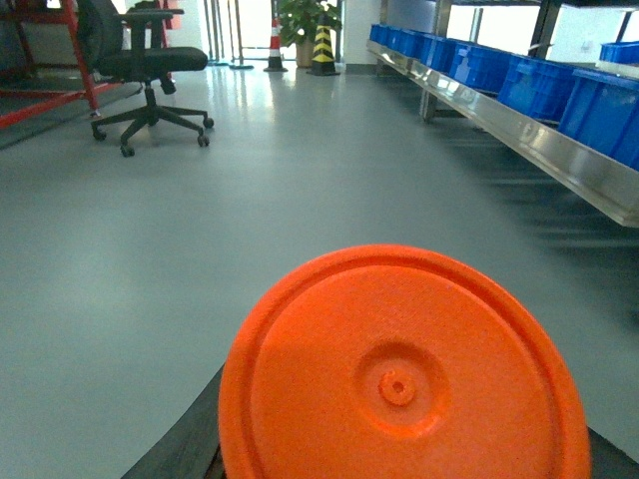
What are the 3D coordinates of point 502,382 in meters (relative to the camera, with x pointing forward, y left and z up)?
(0.065, -0.028, -0.022)

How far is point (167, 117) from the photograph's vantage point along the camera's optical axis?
6.993 ft

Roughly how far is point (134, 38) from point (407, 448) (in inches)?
92.04

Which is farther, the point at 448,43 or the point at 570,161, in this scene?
the point at 448,43

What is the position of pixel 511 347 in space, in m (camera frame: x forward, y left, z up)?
(0.065, -0.030, -0.016)

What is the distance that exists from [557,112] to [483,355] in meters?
1.400

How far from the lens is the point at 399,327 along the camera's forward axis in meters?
0.066

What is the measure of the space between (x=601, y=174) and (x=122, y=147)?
6.353ft

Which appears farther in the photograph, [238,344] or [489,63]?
[489,63]

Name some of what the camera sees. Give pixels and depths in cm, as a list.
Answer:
- orange round disc [399, 379]: 6.6 cm

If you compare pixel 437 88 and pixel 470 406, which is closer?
pixel 470 406

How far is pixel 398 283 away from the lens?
0.066 metres

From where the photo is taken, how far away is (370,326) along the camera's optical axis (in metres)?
0.066

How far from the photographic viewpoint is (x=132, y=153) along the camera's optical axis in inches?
77.15

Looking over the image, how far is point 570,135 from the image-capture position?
1.032 meters

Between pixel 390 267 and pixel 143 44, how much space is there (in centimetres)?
215.3

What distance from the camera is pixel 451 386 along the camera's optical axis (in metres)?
0.065

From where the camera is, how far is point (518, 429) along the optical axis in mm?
63
